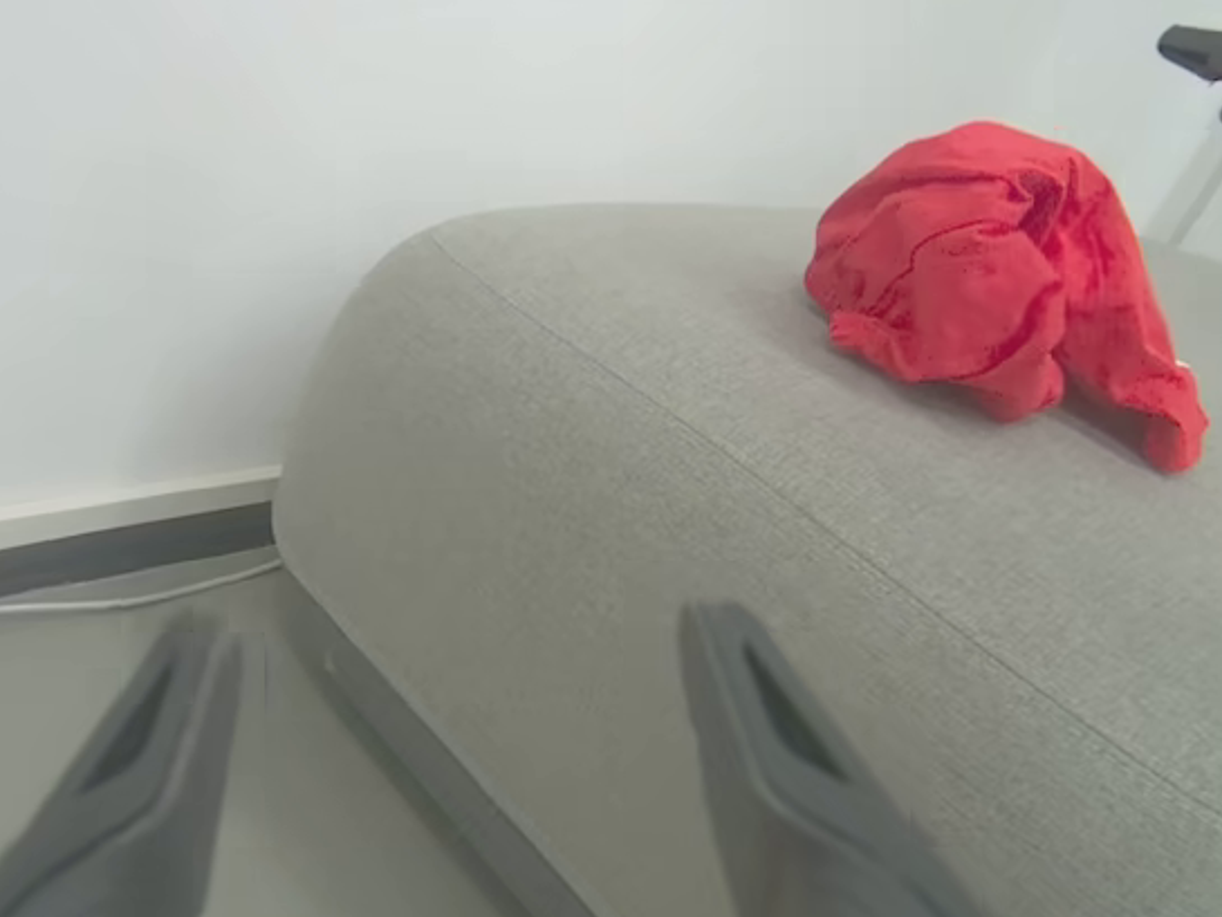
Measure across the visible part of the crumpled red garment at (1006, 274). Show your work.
True span ≈ 15.9 cm
Edges: (822, 216), (1166, 325)
Apparent span = sqrt((1166 - 822)^2 + (325 - 216)^2) = 361 px
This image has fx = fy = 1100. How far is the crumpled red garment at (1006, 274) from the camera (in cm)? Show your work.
Depth = focal length * true span / apparent span = 1100 * 15.9 / 361 = 48.4 cm
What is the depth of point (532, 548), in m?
0.507
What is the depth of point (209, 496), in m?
0.804
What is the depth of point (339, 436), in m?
0.608
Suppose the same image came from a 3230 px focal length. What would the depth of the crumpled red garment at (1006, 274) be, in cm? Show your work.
Depth = focal length * true span / apparent span = 3230 * 15.9 / 361 = 142.3 cm
